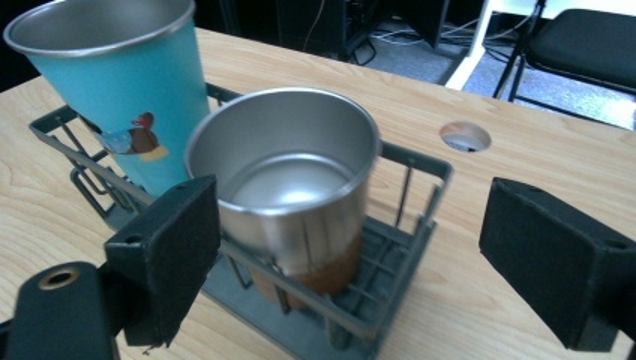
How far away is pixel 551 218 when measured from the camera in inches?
2.64

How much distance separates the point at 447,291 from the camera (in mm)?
218

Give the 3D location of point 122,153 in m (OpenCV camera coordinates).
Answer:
(-0.111, -0.015, 0.184)

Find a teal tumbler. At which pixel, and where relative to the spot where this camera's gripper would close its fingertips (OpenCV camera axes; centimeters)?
[123, 90], offset (-10.0, -4.8, 4.0)

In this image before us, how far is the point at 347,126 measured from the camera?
16.4 centimetres

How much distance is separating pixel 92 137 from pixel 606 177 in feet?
1.656

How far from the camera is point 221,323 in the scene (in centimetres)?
21.0

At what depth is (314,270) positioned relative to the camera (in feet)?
0.499

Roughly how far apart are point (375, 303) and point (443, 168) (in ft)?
0.282

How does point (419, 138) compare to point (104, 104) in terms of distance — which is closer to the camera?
point (104, 104)

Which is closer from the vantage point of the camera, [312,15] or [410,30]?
[312,15]

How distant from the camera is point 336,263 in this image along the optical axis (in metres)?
0.157

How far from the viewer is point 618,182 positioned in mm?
278

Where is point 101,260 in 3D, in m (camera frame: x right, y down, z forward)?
(-0.164, 0.061, 0.246)

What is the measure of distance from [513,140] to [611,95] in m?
1.550

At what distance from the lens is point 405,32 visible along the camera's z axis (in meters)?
1.952

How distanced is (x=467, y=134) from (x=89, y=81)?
334 millimetres

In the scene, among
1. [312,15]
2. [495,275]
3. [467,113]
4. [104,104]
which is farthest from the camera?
[312,15]

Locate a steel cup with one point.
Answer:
(293,195)
